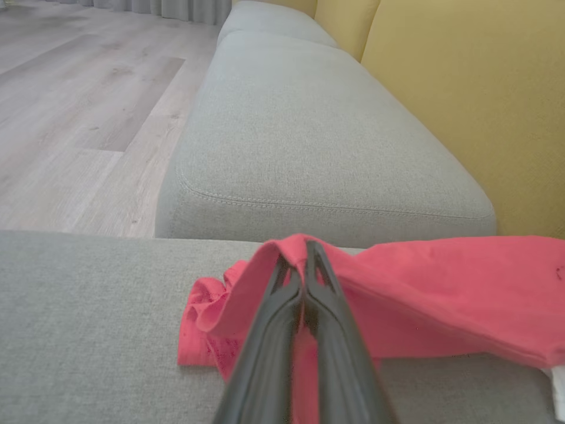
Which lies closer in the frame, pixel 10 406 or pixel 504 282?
pixel 10 406

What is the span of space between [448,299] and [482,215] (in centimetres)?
30.7

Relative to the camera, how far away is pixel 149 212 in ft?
2.667

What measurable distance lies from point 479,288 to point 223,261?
230mm

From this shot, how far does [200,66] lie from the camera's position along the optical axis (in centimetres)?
189.3

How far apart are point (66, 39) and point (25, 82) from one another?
32.46 inches

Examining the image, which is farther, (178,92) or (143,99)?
(178,92)

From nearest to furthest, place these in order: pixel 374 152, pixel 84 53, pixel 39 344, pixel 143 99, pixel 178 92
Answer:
pixel 39 344 → pixel 374 152 → pixel 143 99 → pixel 178 92 → pixel 84 53

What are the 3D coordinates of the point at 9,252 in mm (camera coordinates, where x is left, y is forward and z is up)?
(218, 233, -32)

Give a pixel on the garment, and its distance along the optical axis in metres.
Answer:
(454,294), 0.234 metres

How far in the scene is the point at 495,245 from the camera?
27.7cm

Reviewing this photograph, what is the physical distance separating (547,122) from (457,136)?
0.667ft

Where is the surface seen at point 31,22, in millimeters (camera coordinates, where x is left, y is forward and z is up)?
(1808, 2118, 1370)

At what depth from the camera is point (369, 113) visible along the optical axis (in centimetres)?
60.8

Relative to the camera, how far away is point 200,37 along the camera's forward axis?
2483 mm

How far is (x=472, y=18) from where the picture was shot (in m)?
0.640

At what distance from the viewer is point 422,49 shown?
81.8 centimetres

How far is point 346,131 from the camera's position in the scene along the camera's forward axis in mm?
516
